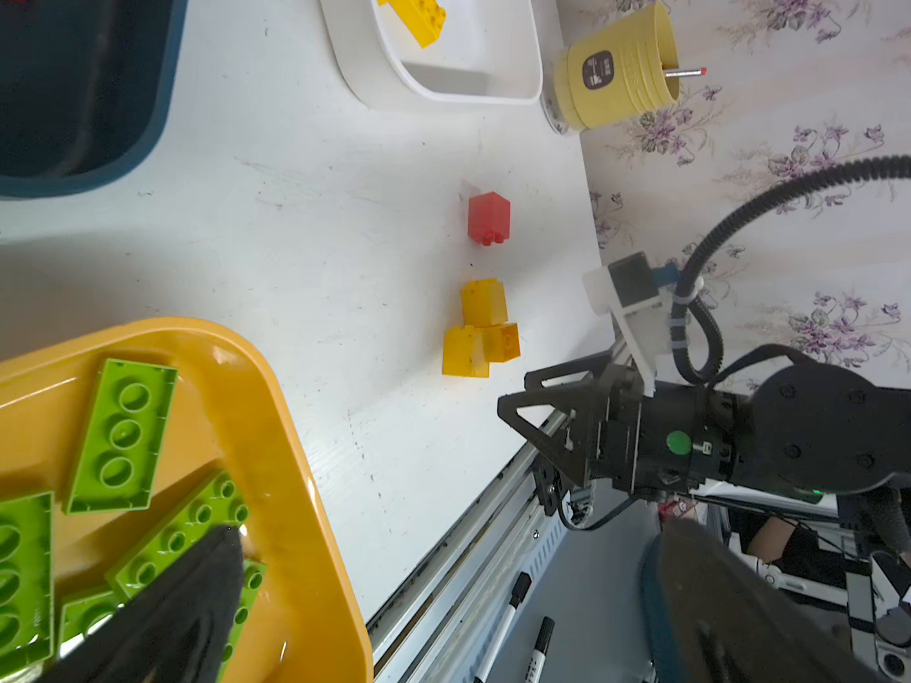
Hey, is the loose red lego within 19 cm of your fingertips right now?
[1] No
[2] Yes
1
